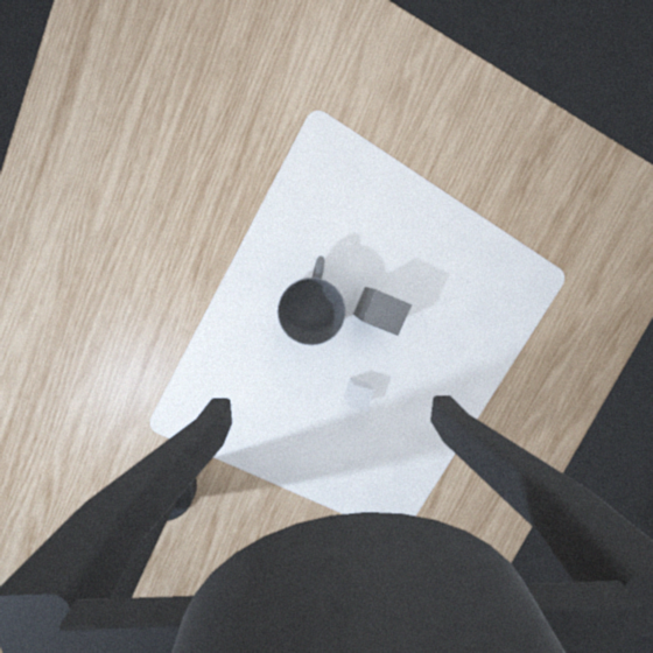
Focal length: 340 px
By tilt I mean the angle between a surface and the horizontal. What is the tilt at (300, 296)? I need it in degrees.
0

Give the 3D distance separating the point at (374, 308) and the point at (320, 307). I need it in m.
0.088

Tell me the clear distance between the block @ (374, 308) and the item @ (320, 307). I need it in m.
0.022

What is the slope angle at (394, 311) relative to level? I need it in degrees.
0

